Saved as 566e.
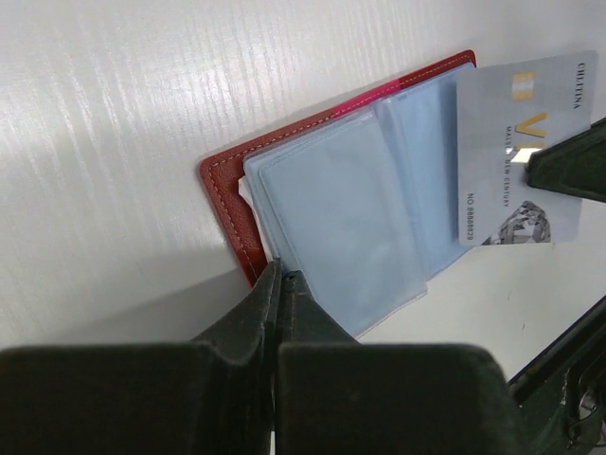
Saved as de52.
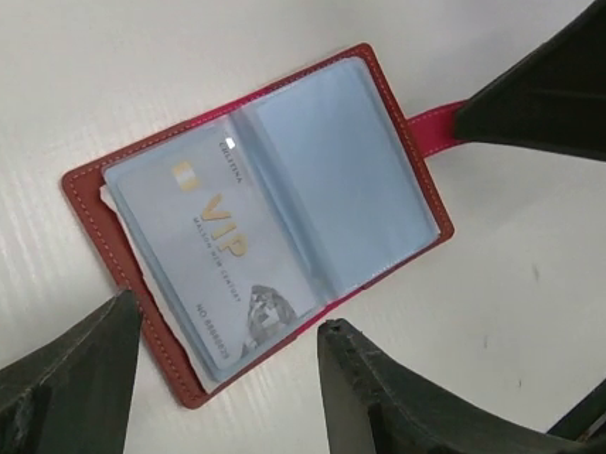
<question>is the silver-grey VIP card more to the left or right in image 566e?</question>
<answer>right</answer>
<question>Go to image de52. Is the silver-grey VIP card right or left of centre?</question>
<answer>left</answer>
